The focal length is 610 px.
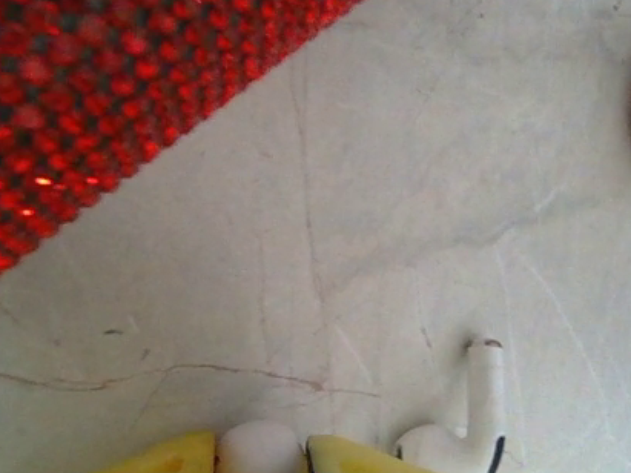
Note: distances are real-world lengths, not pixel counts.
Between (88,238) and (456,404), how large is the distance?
3.15 inches

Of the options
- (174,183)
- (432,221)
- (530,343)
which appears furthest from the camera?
(530,343)

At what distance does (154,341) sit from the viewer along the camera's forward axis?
8.5cm

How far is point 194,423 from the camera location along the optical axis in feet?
0.301

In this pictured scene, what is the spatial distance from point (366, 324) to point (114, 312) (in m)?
0.044

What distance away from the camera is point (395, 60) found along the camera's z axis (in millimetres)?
95

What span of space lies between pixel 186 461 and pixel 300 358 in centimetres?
2.7

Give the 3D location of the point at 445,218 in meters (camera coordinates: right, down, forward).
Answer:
(0.023, -0.003, 0.109)

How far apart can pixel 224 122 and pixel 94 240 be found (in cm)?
2.4

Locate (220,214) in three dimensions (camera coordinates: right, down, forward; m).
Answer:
(-0.014, -0.003, 0.086)

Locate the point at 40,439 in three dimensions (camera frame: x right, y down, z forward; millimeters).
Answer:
(-38, 28, 80)

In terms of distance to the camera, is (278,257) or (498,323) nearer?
(278,257)

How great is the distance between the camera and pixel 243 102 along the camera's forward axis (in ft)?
0.275

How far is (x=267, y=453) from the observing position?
8.5 centimetres

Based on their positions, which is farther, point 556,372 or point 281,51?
point 556,372

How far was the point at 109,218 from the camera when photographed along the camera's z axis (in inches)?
3.06

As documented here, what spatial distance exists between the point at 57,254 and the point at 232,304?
27 mm

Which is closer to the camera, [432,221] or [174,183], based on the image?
[174,183]

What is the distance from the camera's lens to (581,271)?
13.1 centimetres

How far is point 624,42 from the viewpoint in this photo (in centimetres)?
12.1

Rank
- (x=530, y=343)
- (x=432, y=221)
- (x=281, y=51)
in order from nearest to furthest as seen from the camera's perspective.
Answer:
(x=281, y=51) → (x=432, y=221) → (x=530, y=343)

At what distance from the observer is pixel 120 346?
0.271 ft

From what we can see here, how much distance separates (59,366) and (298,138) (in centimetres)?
4.7
